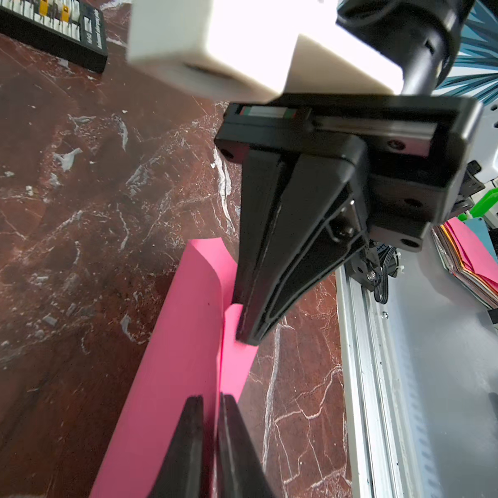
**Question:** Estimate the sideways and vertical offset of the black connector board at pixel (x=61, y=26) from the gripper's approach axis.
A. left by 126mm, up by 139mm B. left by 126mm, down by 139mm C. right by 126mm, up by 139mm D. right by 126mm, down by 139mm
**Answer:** A. left by 126mm, up by 139mm

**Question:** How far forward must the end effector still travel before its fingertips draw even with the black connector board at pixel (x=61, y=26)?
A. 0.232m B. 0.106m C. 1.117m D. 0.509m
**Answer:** A. 0.232m

